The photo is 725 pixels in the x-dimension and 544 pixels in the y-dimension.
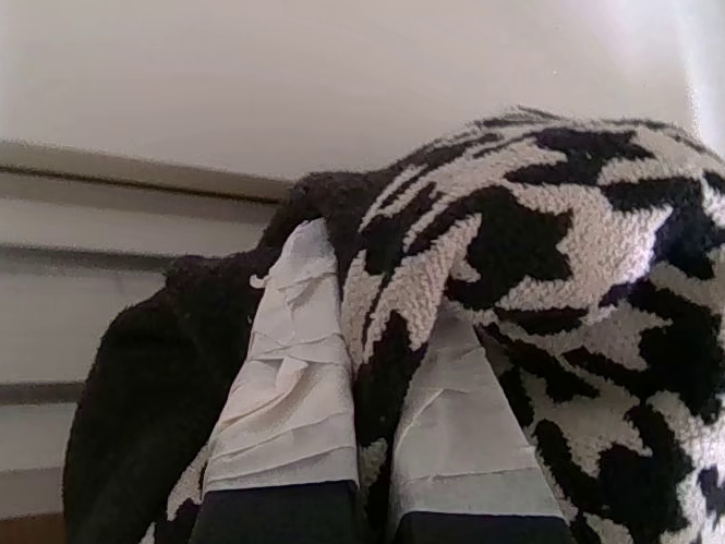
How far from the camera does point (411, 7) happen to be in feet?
1.073

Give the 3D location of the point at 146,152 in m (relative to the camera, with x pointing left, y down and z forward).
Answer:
(0.074, -0.041, 0.235)

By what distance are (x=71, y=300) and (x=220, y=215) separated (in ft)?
0.201

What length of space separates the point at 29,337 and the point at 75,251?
31mm

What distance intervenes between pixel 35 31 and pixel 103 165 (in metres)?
0.046

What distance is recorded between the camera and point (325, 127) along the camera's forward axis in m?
0.288

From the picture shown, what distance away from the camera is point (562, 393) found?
126mm

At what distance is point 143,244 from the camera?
230 millimetres

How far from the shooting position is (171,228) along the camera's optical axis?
0.236 m

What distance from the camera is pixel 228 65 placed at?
26.0 cm

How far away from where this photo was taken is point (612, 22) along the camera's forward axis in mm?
434

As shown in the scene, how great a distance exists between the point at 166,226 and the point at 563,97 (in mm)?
249

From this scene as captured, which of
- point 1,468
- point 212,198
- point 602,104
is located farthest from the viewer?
point 602,104

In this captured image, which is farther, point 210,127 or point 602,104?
point 602,104

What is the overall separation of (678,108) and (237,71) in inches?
12.65

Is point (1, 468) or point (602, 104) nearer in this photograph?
point (1, 468)

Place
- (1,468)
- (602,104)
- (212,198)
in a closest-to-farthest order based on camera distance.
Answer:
(1,468), (212,198), (602,104)

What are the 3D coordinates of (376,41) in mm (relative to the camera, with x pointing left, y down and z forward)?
(-5, -100, 311)

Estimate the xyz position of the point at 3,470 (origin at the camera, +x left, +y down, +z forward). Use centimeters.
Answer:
(10.2, 5.6, 19.0)

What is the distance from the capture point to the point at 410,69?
0.323 meters

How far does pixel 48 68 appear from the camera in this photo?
0.216 metres

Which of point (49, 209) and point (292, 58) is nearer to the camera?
point (49, 209)

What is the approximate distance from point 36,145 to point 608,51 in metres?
0.336
